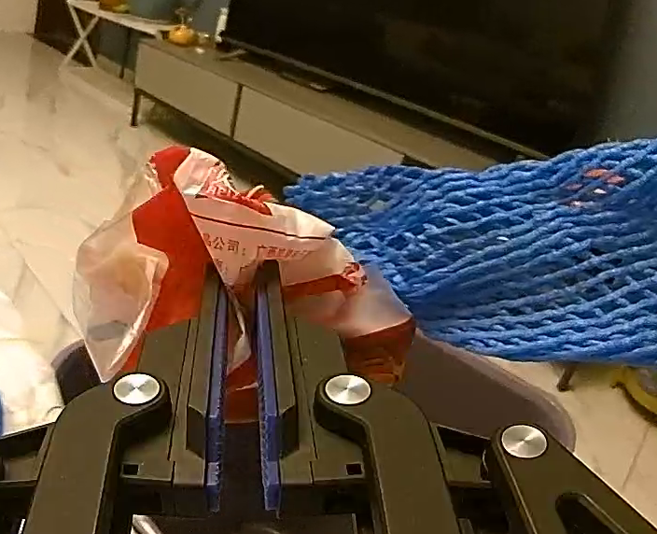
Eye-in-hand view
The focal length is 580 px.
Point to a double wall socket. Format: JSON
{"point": null}
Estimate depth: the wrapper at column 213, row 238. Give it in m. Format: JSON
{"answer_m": 0.11}
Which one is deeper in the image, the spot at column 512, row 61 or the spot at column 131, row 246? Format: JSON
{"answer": "spot at column 512, row 61"}
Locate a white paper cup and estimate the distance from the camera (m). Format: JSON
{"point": null, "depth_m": null}
